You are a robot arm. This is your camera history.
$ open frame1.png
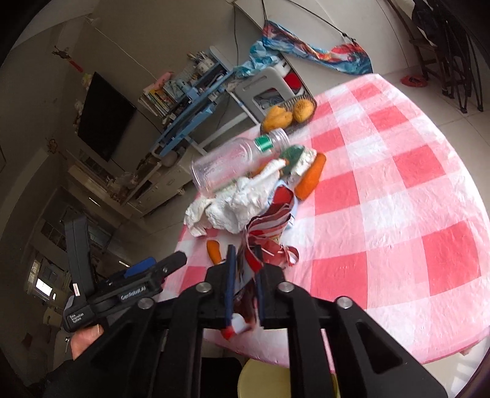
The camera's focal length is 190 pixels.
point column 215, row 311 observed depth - 6.6 cm
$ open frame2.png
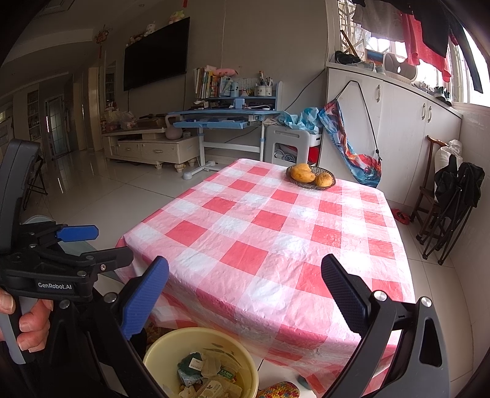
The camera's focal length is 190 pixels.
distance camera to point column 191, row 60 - 147.8 cm
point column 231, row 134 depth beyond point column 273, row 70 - 41.7 cm
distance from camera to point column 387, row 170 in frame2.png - 109.3 cm
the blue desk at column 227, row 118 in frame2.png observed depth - 119.0 cm
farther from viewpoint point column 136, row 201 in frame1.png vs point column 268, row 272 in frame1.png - point column 136, row 201 in frame1.png
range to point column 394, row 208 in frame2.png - 118.2 cm
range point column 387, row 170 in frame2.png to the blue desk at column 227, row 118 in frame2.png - 123.5 cm
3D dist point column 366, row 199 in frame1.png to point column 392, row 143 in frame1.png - 9.5 cm
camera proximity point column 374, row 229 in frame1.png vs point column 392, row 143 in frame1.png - point column 374, row 229 in frame1.png
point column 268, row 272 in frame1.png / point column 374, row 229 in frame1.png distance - 12.8 cm
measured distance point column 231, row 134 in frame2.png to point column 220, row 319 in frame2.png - 169.8 cm
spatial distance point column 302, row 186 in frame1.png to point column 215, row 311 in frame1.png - 19.6 cm
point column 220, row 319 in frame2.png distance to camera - 24.6 cm
